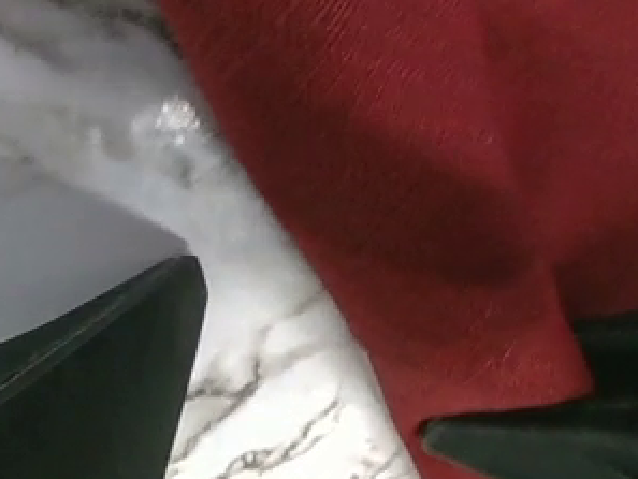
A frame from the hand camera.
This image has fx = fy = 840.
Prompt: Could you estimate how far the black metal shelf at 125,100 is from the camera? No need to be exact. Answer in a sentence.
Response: I don't see any black metal shelf in this image.

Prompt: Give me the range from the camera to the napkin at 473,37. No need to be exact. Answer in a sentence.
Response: Its depth is about 0.15 meters.

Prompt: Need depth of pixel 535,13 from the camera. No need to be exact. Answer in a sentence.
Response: The camera is 0.16 meters from pixel 535,13.

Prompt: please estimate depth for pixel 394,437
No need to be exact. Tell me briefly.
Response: Approximately 0.22 meters.

